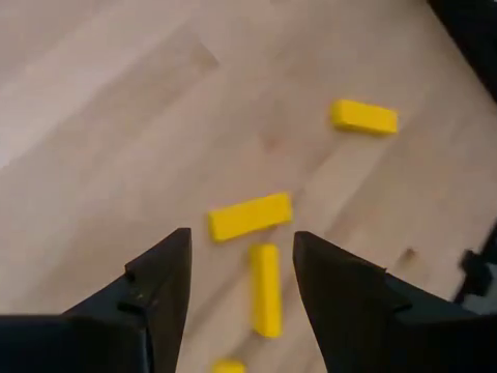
How should I move, left or right, to get my gripper in line with the small yellow rectangular block at column 264, row 255? Return JSON.

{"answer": "right"}

gripper cam: up or down to line up with the small yellow rectangular block at column 264, row 255? Return JSON.

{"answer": "down"}

Could you estimate how far the small yellow rectangular block at column 264, row 255 is from the camera? Use mm. Return JSON.

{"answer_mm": 281}

